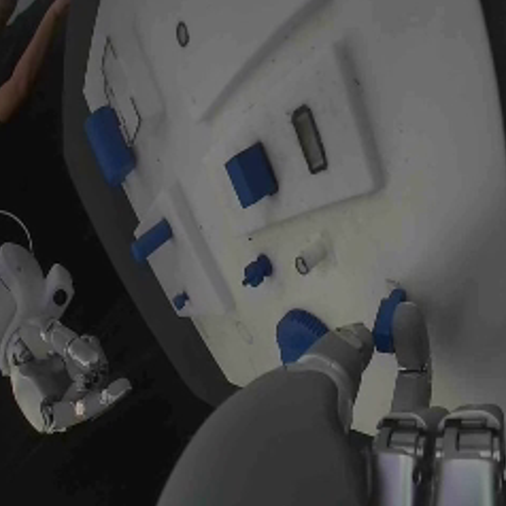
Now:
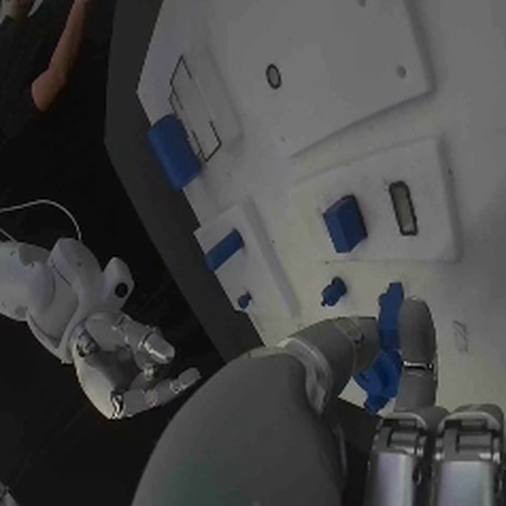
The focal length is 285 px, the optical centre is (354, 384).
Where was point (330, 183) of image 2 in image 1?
[237, 135]
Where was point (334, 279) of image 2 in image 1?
[259, 256]
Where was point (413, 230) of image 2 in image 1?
[323, 164]
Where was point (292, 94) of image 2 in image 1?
[198, 48]
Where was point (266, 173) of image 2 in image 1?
[187, 148]
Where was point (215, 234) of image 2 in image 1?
[146, 226]
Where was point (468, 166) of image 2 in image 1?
[377, 71]
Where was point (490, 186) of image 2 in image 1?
[404, 87]
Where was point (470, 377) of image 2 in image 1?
hidden
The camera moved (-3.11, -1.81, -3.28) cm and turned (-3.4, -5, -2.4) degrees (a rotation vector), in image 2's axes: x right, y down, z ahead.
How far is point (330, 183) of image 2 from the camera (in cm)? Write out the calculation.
Match in image 1: (237, 135)
Lens distortion: too large to triangulate
Estimated depth ≈ 15.0 cm
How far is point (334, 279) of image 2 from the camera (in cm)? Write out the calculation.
Match in image 1: (259, 256)
Lens distortion: too large to triangulate
Estimated depth ≈ 21.4 cm
